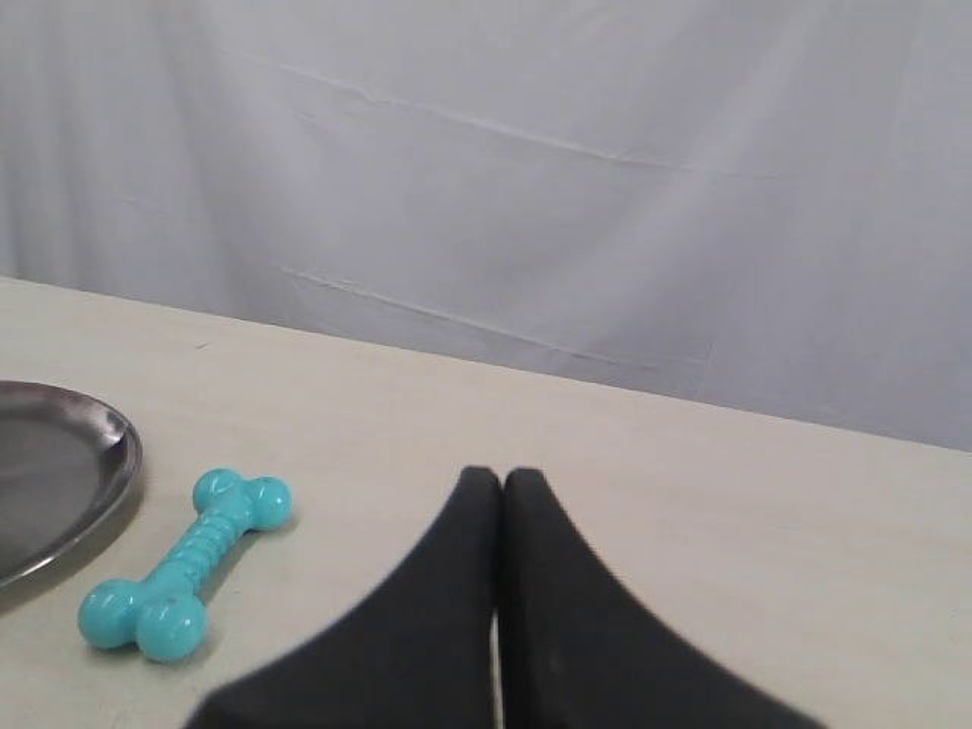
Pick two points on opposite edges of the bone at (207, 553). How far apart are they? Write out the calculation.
Physical size: about 12.8 cm
Edges: (117, 647), (278, 480)
Apparent size = sqrt((278 - 117)^2 + (647 - 480)^2) = 232 px
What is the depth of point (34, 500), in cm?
45.9
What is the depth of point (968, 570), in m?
0.50
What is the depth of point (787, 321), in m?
1.04
